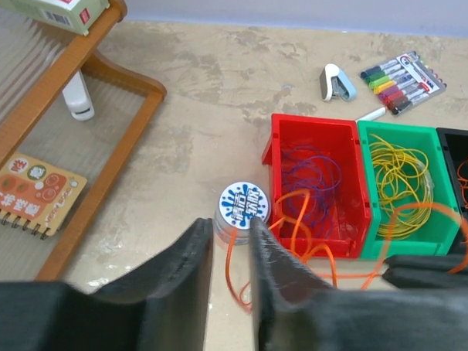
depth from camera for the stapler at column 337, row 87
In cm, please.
The depth is 55.8 centimetres.
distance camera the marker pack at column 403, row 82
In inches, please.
About 23.4 inches from the camera.
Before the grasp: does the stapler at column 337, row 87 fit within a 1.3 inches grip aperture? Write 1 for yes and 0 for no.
0
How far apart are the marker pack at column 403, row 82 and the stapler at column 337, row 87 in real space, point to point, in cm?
About 13.6 centimetres.
